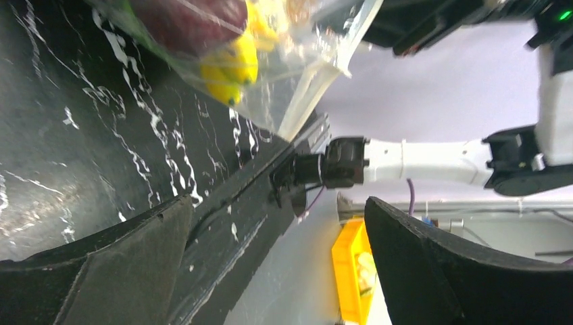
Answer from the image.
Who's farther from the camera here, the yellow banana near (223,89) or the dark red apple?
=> yellow banana
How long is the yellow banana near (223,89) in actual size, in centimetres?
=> 4.2
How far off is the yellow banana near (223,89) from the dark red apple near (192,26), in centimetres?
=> 6.2
